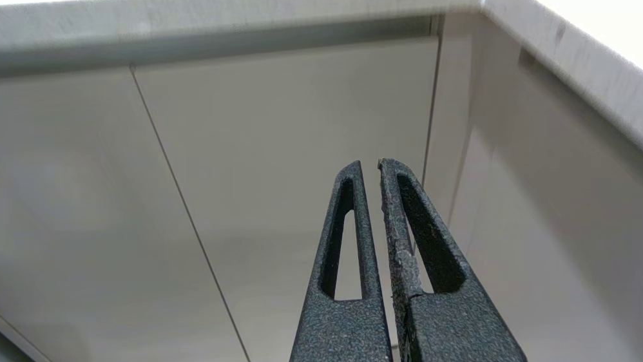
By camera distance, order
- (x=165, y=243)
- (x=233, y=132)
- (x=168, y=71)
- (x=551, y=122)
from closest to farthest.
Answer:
(x=551, y=122), (x=168, y=71), (x=233, y=132), (x=165, y=243)

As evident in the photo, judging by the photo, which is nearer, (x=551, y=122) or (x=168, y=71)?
(x=551, y=122)

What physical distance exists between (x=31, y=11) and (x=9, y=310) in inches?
20.18

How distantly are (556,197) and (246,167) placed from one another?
339 millimetres

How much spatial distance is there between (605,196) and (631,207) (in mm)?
22

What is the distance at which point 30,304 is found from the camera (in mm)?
628

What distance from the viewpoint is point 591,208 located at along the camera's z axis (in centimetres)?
29.9

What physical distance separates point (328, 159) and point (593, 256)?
0.305m

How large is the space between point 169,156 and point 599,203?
1.408 feet

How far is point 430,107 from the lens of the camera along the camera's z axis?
0.479 metres

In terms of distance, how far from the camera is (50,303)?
63.0 centimetres

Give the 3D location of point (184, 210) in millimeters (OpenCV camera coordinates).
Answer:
(-174, 38, 541)

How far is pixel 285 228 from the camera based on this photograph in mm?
585

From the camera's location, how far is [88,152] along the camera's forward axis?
472mm

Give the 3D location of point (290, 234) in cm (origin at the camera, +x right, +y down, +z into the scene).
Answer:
(-4.3, 7.6, 59.2)

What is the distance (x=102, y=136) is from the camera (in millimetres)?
460

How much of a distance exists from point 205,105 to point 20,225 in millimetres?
290

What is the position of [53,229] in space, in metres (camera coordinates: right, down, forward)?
(-0.336, 0.061, 0.537)

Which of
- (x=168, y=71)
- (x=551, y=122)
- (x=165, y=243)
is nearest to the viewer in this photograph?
(x=551, y=122)

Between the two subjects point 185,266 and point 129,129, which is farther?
point 185,266

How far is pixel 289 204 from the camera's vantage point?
1.827ft

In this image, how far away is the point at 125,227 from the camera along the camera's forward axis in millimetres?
545

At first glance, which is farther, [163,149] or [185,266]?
[185,266]
